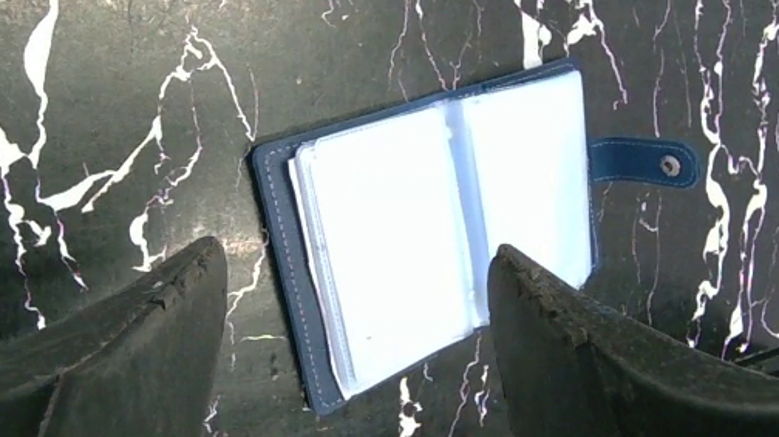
required lateral move for the wallet near column 452, row 175: right
the wallet near column 452, row 175 forward offset from the gripper tips along the tool axis: 0.084m
